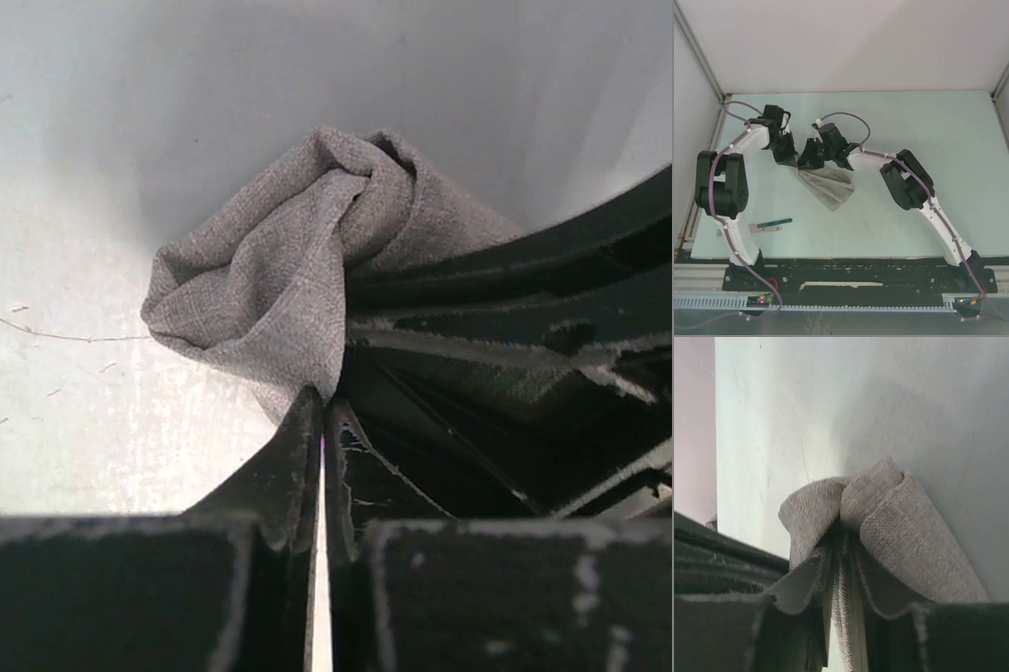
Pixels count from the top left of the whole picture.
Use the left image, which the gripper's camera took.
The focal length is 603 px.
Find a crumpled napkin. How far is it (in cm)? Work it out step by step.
Location: (283, 275)
Edge pixels: (199, 362), (429, 164)
Size in the image = sqrt((429 - 199)**2 + (362 - 164)**2) = 303 px
Physical size ~ 7.1 cm
Depth = focal length * physical size / size in the image = 603 * 7.1 / 303 = 14.1 cm
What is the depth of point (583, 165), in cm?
17.9
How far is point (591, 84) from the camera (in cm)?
16.4
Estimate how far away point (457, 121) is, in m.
0.16
